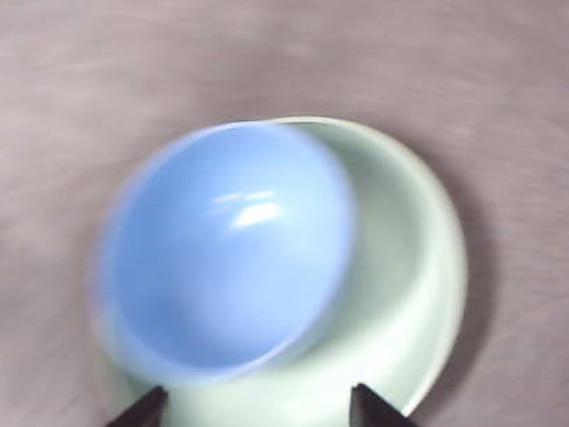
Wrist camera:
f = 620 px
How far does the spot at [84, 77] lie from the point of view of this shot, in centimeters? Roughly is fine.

Depth: 48 cm.

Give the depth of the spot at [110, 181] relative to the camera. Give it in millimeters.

Looks like 425 mm.

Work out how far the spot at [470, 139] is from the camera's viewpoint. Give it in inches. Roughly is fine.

Roughly 13 in.

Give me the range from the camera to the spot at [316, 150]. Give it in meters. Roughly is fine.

Roughly 0.28 m from the viewpoint.

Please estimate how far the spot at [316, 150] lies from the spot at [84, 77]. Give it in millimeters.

Somewhere around 272 mm.

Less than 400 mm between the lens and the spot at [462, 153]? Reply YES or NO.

YES

